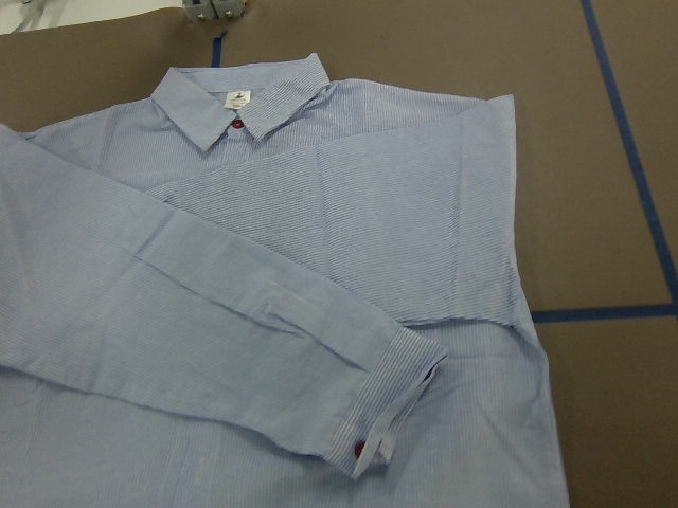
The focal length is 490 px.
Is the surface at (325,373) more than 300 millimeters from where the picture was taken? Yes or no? Yes.
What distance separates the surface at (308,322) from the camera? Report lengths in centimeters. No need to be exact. 40
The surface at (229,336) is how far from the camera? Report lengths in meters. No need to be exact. 0.41
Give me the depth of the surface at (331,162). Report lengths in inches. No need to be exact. 18
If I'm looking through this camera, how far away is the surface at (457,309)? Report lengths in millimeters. 387
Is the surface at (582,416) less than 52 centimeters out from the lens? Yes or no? Yes.
